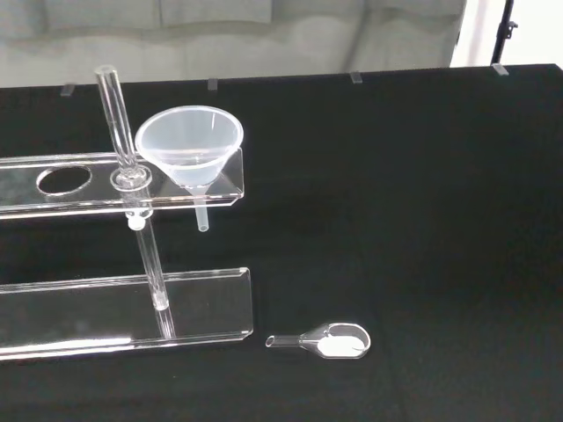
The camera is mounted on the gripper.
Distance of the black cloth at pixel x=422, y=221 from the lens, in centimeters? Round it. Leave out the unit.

71

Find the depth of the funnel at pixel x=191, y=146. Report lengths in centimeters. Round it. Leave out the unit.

49

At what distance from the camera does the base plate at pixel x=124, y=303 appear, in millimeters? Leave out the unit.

604

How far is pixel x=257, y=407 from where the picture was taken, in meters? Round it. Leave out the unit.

0.51

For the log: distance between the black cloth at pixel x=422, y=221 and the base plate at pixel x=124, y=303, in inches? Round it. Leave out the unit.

15

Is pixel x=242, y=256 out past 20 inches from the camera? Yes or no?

Yes.

